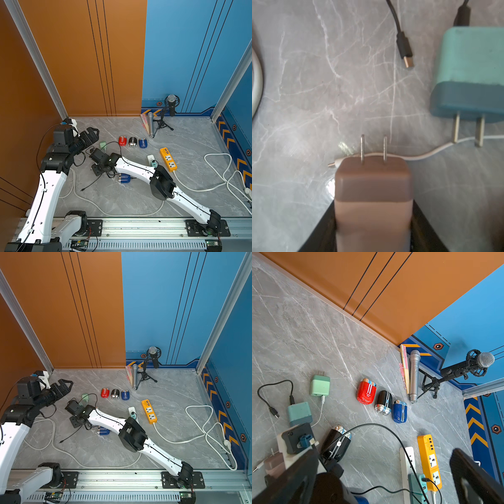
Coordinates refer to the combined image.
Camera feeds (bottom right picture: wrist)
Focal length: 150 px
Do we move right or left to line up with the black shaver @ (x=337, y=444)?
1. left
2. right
1
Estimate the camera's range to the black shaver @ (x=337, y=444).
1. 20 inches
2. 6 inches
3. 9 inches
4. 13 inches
4
